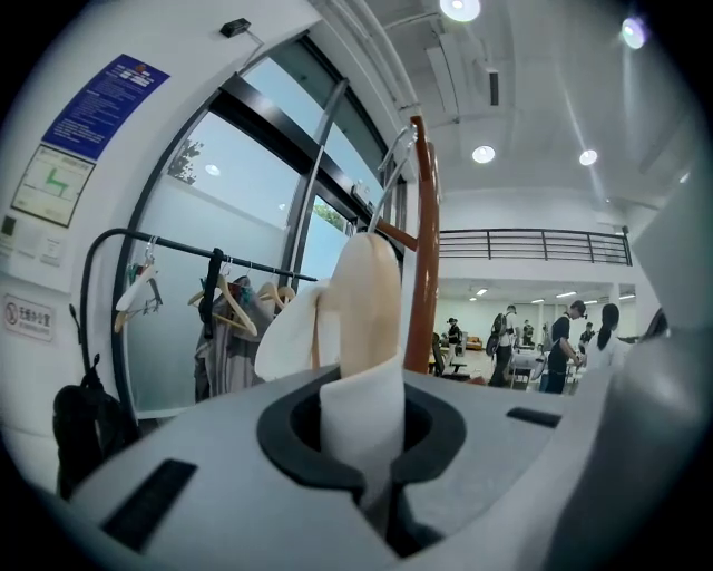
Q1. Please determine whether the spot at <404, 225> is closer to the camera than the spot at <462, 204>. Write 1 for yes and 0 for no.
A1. 1

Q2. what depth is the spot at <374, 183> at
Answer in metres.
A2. 2.42 m

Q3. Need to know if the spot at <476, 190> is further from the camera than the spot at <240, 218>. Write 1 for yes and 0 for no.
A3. 1

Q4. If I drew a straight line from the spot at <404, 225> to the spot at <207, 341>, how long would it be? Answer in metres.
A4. 3.83 m

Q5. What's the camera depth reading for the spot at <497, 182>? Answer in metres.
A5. 3.58 m

